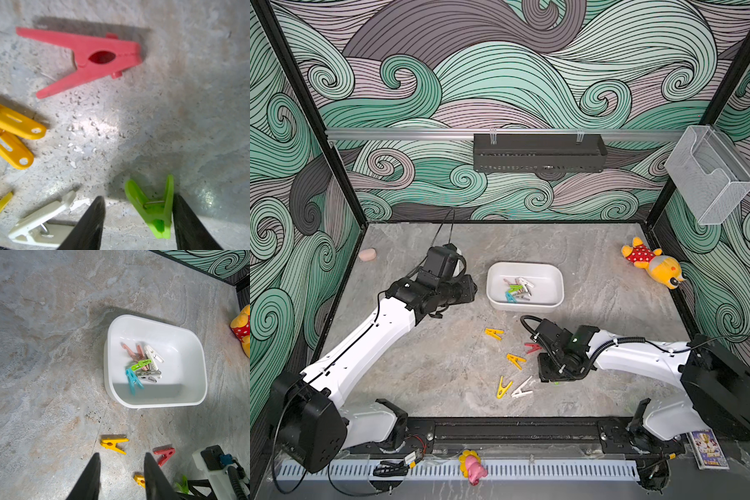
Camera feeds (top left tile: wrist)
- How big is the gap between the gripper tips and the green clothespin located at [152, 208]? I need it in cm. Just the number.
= 1.1
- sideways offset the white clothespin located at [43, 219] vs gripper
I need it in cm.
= left 6.7
